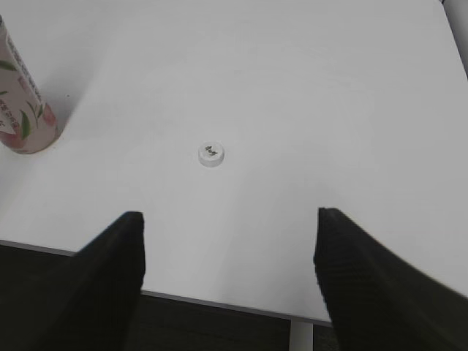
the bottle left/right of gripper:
left
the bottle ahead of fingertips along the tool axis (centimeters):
27.1
